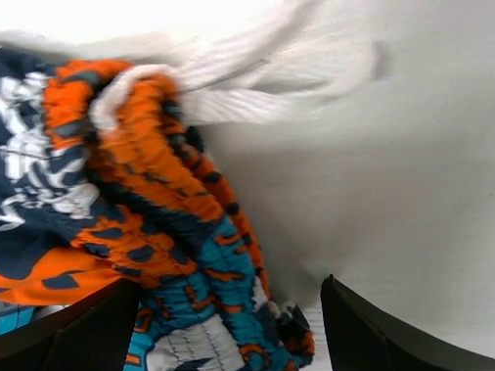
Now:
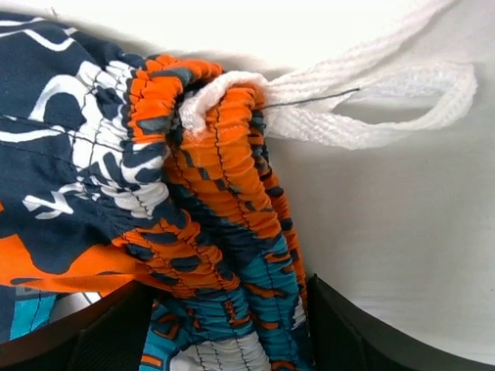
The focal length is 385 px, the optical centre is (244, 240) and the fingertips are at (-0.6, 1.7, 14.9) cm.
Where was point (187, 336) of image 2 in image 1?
[158, 327]
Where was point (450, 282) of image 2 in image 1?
[420, 264]
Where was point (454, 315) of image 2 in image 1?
[427, 296]
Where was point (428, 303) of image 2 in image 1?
[400, 286]
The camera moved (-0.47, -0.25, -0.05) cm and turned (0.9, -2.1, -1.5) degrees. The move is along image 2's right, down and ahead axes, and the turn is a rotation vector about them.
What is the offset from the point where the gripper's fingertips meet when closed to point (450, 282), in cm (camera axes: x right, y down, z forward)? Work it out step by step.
Match in image 1: (420, 264)
Lens distortion: small
Corrected for the turn = (420, 264) rotated by (-0.9, 2.1, 1.5) degrees = (437, 275)
Shift in x = 437 - 450 = -13 px
Pixels from centre = 437 - 244 = 193 px
Depth = (focal length * move right - pixels from centre * move ahead) / shift = (385 * (-0.47) - 193 * (-0.05)) / (-13) = (-180.95 - (-9.65)) / (-13) = -171.3 / (-13) = 13.2 cm
Right of the camera = (x - centre x) * depth / focal length = (450 - 244) * 13.2 / 385 = 7.1 cm
Down from the camera = (y - centre y) * depth / focal length = (282 - 240) * 13.2 / 385 = 1.4 cm
From the fingertips = (right, down, depth) - fingertips = (7.1, 1.4, 13.2) - (-0.6, 1.7, 14.9) = (7.7, -0.3, -1.7) cm
Is that point where the fingertips would close? no
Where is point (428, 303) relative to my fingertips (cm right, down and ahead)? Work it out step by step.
Match in image 1: (400, 286)
Lens distortion: small, but the point shifts too little to triangulate reliably
Depth ≈ 14.0 cm
Right of the camera = (x - centre x) * depth / focal length = (428 - 244) * 14.0 / 385 = 6.7 cm
Down from the camera = (y - centre y) * depth / focal length = (303 - 240) * 14.0 / 385 = 2.3 cm
From the fingertips = (right, down, depth) - fingertips = (6.7, 2.3, 14.0) - (-0.6, 1.7, 14.9) = (7.3, 0.6, -0.9) cm
Is that point where the fingertips would close? no
